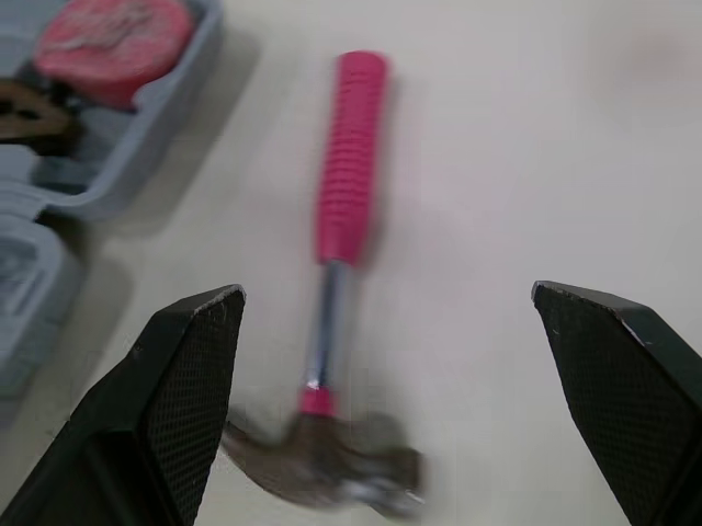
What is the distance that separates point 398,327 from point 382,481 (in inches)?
2.01

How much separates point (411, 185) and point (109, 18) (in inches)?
5.67

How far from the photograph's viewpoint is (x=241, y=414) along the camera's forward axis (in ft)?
0.456

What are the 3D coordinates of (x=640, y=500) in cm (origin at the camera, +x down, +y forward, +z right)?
(3.7, 6.5, 4.5)

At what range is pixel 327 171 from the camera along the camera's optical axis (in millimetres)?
172

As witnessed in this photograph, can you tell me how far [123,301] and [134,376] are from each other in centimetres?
9.9

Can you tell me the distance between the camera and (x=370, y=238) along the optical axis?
16.6 cm

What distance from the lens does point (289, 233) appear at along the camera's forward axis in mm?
165

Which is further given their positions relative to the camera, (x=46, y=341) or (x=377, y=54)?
(x=377, y=54)

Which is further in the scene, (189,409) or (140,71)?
(140,71)

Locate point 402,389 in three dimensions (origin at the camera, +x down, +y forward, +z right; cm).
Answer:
(4.3, 14.5, 1.7)

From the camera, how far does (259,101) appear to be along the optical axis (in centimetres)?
18.7

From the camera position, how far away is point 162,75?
0.176m

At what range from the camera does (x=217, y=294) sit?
89 mm

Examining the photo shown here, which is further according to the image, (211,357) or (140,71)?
(140,71)

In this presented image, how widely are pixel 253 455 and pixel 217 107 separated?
0.140 m

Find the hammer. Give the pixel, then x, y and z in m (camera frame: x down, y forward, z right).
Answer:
(348, 163), at (-0.040, 0.173, -0.001)

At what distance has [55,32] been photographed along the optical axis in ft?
0.575
